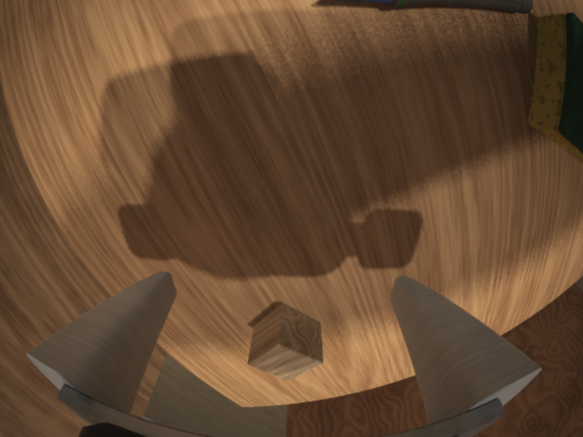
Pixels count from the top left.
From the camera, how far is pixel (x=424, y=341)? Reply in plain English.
The depth is 0.066 m.
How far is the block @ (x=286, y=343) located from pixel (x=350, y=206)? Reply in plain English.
roughly 0.078 m
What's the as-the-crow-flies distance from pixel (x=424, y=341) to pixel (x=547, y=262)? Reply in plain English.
I'd say 0.189 m.
